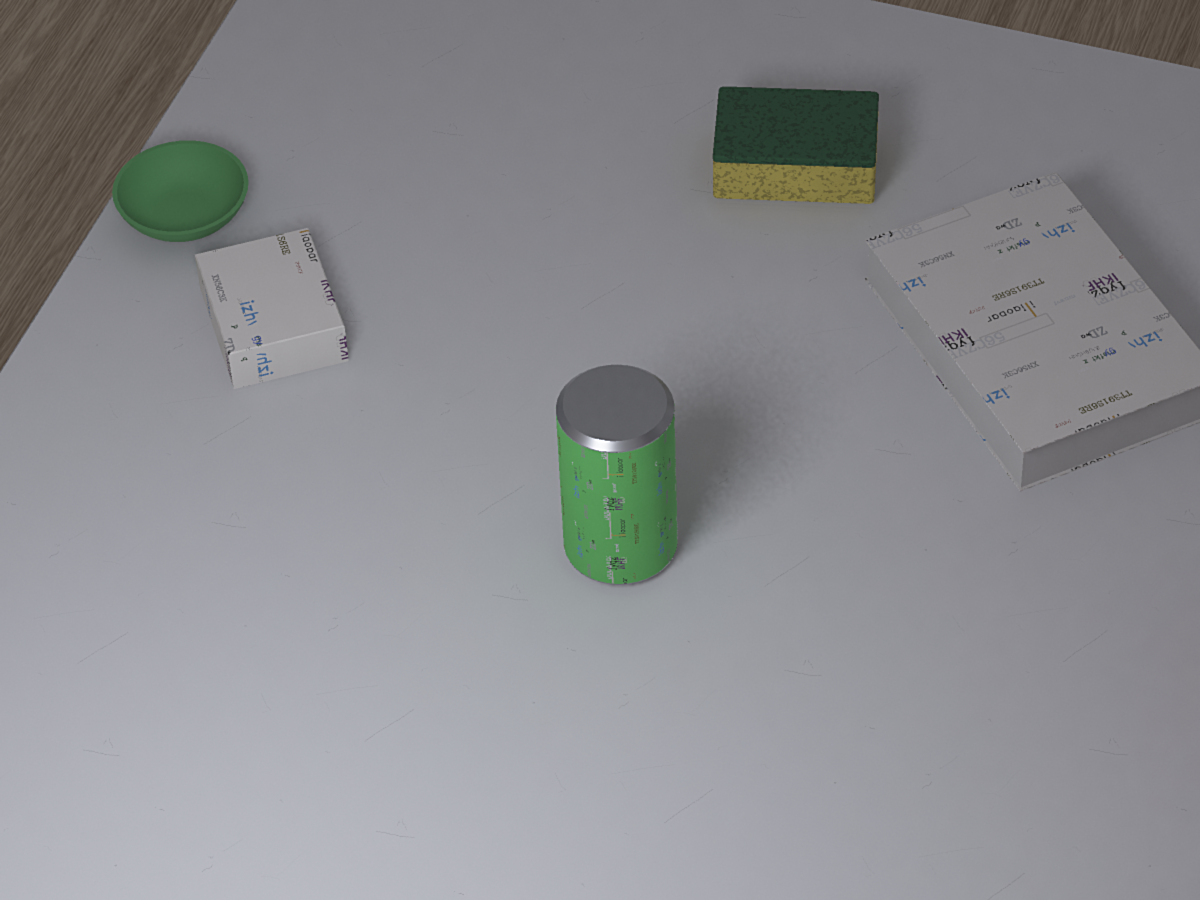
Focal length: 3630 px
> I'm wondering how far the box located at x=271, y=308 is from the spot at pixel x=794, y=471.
1.1 ft
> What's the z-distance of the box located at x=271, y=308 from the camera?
7.2 ft
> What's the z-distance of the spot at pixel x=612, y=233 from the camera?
7.5 ft
